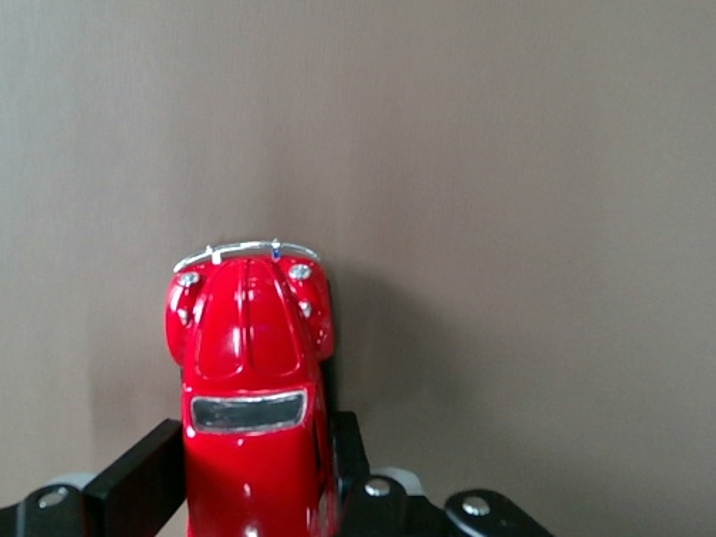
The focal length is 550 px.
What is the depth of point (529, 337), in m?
0.163
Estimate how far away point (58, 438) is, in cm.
16.0
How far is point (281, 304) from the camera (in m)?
0.142
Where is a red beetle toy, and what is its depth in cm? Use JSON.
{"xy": [250, 333], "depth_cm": 13.8}
